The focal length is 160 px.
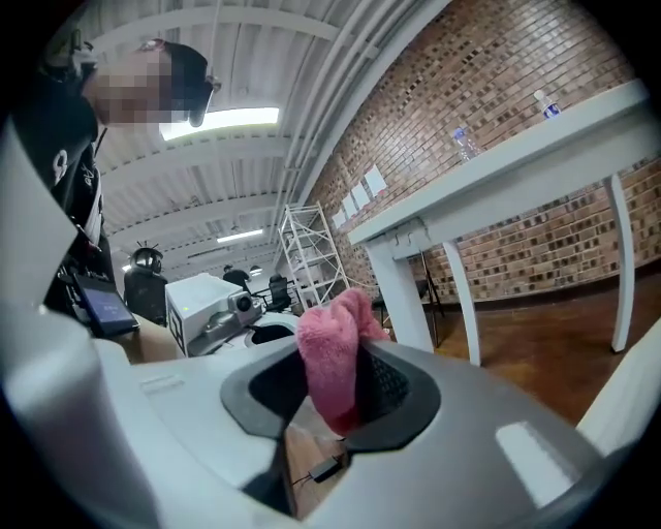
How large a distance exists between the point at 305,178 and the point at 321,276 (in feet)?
6.859

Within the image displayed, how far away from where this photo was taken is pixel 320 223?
2.858 meters

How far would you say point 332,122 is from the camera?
1.858m

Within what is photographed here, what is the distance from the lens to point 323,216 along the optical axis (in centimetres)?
269.0

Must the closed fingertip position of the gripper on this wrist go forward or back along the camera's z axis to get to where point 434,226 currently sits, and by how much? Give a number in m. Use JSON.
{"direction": "forward", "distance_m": 0.090}

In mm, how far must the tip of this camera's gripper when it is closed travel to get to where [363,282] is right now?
2205

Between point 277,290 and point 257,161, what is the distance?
106.28 inches

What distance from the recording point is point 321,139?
2.189 m

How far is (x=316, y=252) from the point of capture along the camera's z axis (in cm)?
301.8

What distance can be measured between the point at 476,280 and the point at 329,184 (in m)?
2.266

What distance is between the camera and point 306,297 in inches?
134.24

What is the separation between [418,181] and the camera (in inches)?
47.00

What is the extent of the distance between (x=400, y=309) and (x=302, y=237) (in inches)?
93.52

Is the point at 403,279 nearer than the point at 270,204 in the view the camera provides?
Yes

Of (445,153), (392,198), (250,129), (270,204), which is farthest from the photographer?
(270,204)

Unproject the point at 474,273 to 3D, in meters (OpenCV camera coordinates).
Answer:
(1.083, 0.100, 0.982)

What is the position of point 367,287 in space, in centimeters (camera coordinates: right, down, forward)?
(45.0, 39.2, 220.1)

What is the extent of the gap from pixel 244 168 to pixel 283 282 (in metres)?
2.513

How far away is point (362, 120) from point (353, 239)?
199.5 centimetres

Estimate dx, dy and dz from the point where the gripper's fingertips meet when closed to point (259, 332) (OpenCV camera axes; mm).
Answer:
(-78, 27, 49)

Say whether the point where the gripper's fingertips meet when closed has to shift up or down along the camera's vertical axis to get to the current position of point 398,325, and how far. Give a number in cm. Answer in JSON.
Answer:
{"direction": "down", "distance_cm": 7.2}

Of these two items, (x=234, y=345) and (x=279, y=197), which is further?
(x=279, y=197)

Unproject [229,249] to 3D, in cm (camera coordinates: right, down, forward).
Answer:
(-325.6, -33.8, 424.6)

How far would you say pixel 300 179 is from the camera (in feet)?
9.864

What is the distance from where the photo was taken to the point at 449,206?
0.564 ft

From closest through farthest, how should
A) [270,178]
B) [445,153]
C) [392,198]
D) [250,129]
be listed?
[445,153], [392,198], [250,129], [270,178]

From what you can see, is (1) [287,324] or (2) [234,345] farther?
(1) [287,324]
